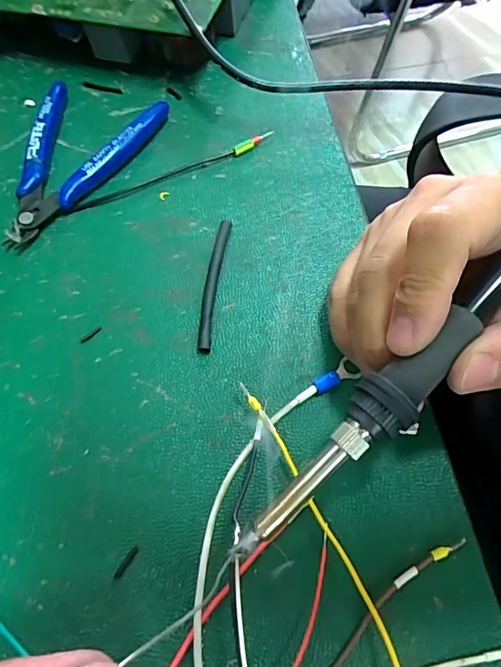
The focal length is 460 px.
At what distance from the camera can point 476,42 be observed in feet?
5.328

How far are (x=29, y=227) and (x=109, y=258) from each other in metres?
0.048

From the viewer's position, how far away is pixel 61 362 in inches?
8.52

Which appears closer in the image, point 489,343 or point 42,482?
point 489,343

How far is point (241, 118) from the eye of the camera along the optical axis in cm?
28.2

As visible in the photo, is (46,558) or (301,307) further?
(301,307)

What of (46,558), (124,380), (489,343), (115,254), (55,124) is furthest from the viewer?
(55,124)

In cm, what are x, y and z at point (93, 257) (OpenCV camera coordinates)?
(-8.3, -4.0, 24.2)

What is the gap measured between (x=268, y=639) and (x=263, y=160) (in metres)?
0.236

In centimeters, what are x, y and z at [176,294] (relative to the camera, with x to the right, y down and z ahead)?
(-3.7, -2.0, 23.0)

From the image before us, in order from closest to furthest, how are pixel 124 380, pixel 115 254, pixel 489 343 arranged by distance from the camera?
pixel 489 343
pixel 124 380
pixel 115 254

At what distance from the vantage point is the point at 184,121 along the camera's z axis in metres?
0.285

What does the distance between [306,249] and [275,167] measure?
2.36 inches

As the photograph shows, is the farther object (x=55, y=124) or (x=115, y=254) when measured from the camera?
(x=55, y=124)

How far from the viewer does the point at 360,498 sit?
0.188 meters

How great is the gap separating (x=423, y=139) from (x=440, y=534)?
16.66 inches

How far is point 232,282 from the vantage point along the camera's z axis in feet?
0.765

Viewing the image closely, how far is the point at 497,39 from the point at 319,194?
185.8cm

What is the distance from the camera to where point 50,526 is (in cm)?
18.4

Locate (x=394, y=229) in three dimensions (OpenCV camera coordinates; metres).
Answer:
(0.055, -0.040, 0.176)

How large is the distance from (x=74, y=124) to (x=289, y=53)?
0.152 meters

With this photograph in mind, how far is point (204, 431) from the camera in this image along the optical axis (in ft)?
0.656

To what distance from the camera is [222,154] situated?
270mm
